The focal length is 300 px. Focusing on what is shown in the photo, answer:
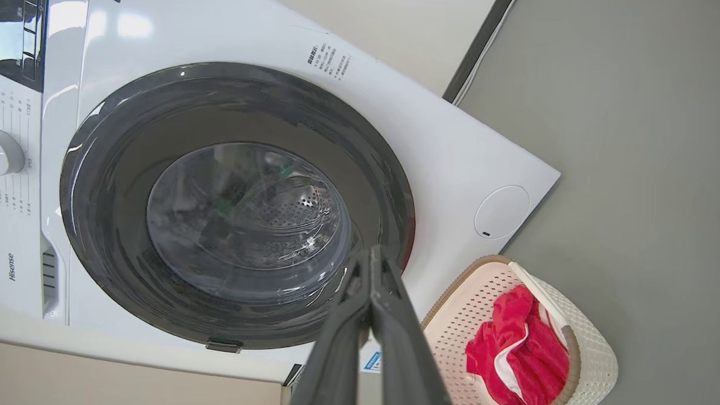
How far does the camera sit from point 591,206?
516 millimetres

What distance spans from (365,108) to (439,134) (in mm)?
135

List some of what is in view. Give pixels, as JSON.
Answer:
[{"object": "word Hisense", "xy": [11, 266]}]

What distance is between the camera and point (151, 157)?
427mm

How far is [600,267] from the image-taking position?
46.1 centimetres

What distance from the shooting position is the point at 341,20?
92.4 cm

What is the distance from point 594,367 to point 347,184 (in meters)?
0.394

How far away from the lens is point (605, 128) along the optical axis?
548 mm

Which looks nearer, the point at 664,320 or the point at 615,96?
the point at 664,320

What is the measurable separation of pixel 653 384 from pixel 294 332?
0.582 m

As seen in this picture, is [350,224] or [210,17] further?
[350,224]

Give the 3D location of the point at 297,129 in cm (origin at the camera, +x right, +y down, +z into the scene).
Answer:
(-8.6, -10.0, 42.2)

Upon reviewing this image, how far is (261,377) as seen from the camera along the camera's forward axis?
5.229ft

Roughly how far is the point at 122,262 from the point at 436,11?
1049mm

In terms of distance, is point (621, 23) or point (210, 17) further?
point (621, 23)

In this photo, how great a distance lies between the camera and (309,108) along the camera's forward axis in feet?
1.324

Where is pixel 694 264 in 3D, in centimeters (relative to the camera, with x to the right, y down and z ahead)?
(44.7, 8.0, 35.7)

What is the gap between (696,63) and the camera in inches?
17.51
